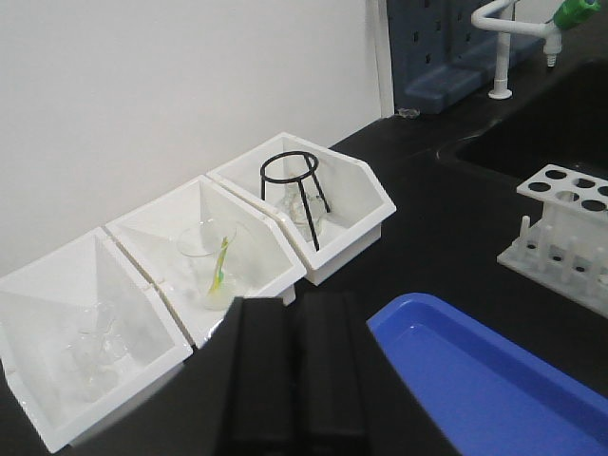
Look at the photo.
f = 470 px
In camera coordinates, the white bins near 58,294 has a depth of 62.0 cm.
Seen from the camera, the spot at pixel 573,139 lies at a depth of 106.0 cm.
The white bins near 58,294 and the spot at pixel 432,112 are 72.6 cm apart.
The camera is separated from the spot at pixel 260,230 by 57.8 cm.
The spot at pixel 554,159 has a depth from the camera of 106.6 cm.
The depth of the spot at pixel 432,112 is 92.8 cm.
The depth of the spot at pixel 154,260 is 65.5 cm.
